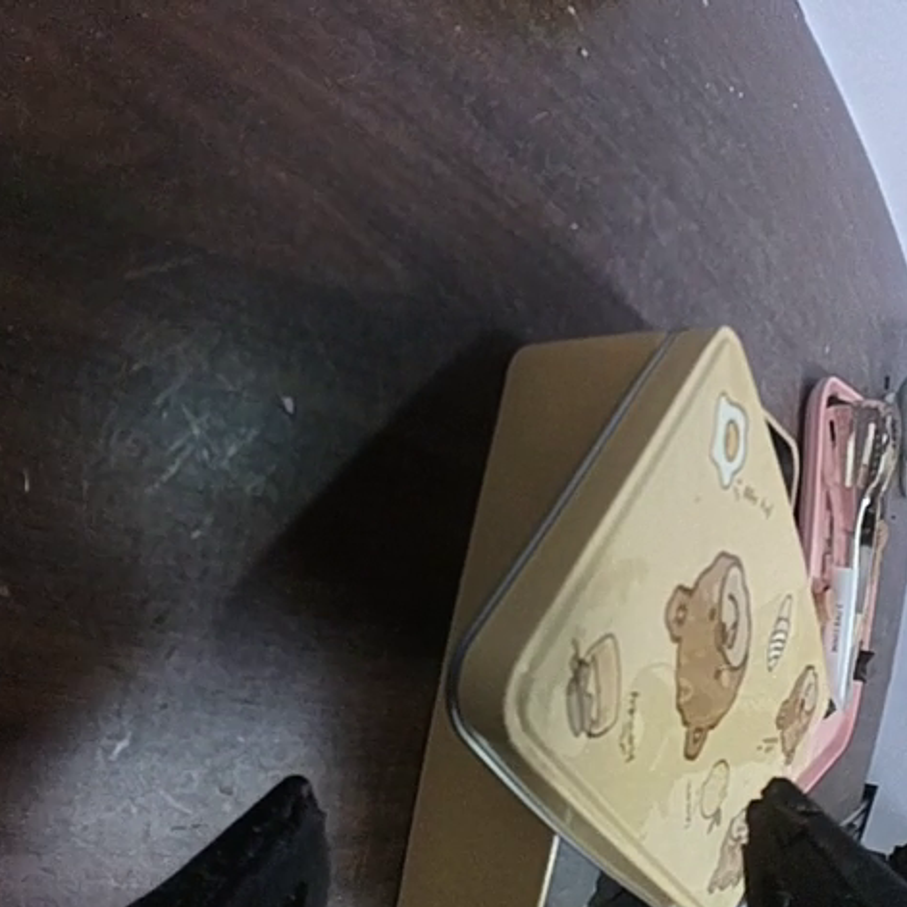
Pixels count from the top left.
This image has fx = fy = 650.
Input: Does the pink tray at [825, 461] sit on the left-hand side of the gripper in this picture? Format: JSON
Output: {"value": false}
Input: The pink tray: still ahead of the fingertips after they advance 69 cm in the direction they face? Format: JSON
Output: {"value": false}
